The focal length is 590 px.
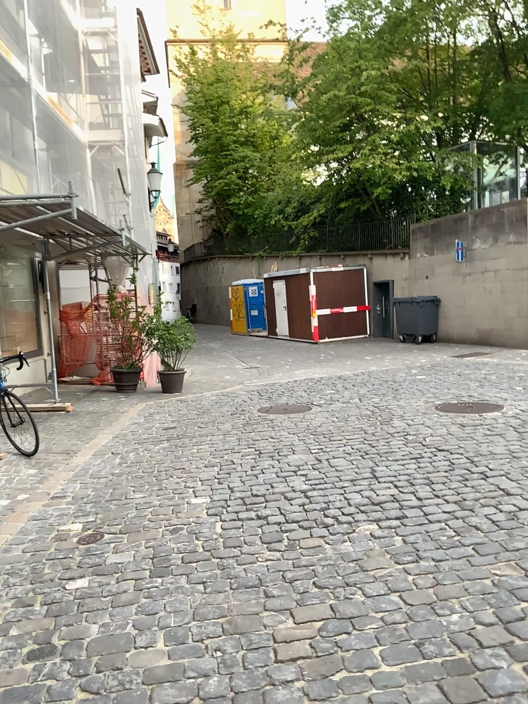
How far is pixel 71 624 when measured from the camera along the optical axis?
2.74 meters

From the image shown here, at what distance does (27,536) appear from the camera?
12.4 feet

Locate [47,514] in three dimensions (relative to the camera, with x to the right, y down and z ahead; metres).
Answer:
(-1.54, 1.16, 4.14)

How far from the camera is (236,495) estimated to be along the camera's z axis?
4.34 m

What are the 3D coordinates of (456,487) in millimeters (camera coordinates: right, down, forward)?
(1372, 981, 4211)

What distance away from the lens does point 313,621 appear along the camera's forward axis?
263cm

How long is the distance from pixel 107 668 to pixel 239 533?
52.5 inches

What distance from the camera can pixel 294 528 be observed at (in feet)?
12.1

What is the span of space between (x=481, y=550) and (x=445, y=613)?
0.70 metres

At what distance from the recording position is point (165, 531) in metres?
3.74

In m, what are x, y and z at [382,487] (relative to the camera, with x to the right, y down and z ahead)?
(0.86, 1.01, 4.33)

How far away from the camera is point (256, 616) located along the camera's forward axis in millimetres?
2707

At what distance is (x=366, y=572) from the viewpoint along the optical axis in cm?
305

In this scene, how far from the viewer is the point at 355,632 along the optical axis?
2.53 meters
